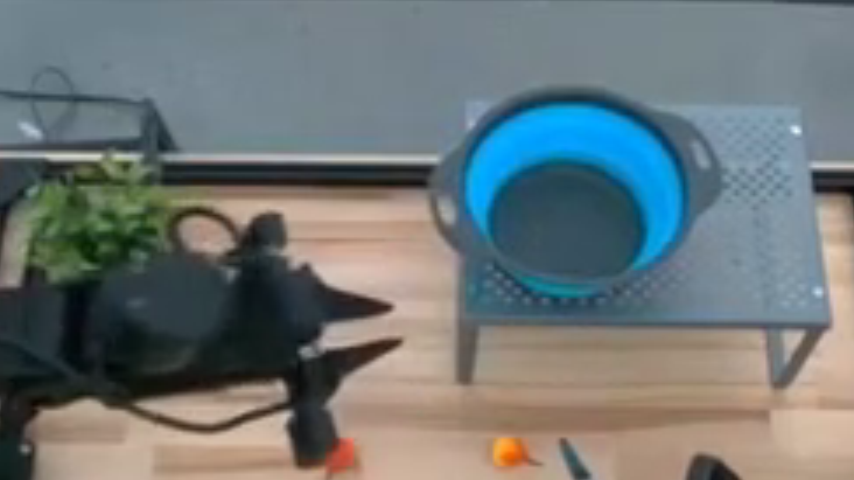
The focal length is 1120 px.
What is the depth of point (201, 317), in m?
0.675
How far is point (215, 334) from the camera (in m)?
0.753
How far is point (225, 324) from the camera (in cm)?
75.9
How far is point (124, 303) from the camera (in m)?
0.664
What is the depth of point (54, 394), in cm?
71.3
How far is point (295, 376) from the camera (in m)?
0.789
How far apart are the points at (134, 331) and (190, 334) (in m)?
0.034
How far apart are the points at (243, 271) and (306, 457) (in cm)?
13.3
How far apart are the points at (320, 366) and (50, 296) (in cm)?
18.5
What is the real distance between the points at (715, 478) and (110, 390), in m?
0.469
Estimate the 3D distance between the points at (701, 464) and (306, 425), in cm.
33.2
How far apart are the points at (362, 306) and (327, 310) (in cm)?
2.6
